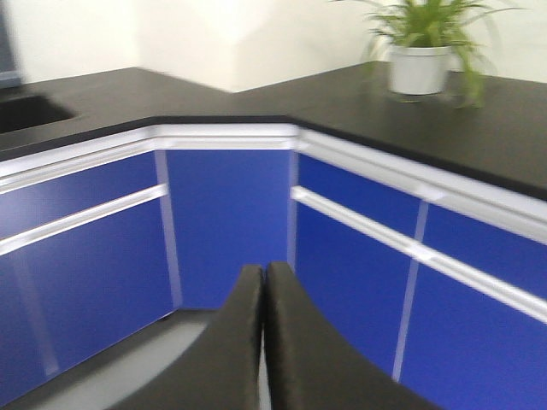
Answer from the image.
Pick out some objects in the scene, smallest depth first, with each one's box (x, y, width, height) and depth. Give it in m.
blue kitchen cabinet: [424, 205, 123, 94], 0.746 m
blue kitchen cabinet: [402, 266, 145, 144], 0.888 m
blue kitchen cabinet: [298, 155, 123, 82], 0.920 m
blue kitchen cabinet: [0, 153, 157, 84], 1.005 m
blue kitchen cabinet: [296, 204, 115, 170], 1.079 m
green potted plant: [355, 0, 163, 106], 1.127 m
blue kitchen cabinet: [9, 200, 165, 171], 1.185 m
blue kitchen cabinet: [168, 150, 123, 158], 1.217 m
black sink: [0, 95, 74, 38], 1.221 m

